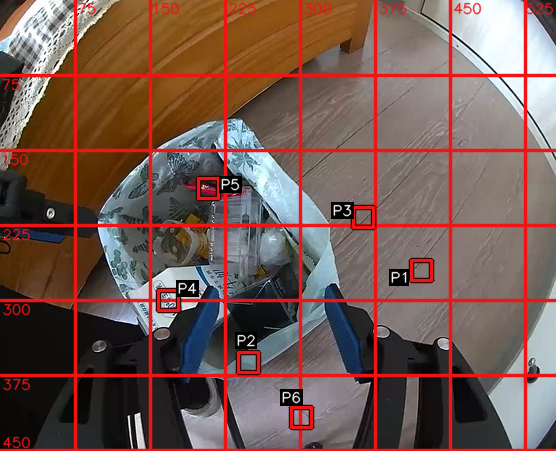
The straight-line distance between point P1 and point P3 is 168 mm.
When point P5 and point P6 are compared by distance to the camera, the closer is point P5.
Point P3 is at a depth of 423 mm.
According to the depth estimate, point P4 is 196 mm from the camera.
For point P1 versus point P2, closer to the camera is point P2.
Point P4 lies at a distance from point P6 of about 429 mm.
